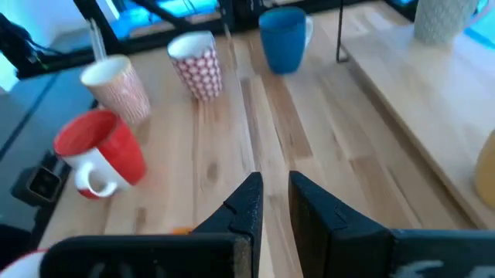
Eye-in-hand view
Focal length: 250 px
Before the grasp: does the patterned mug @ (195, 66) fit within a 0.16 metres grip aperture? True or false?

true

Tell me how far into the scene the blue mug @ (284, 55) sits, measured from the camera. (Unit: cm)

Roughly 46.8 centimetres from the viewpoint.

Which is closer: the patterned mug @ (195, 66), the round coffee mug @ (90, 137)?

The round coffee mug is in front.

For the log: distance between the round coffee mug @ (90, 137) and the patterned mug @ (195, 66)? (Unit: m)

That's roughly 0.197 metres.

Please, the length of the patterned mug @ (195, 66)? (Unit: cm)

Approximately 12.6 centimetres.

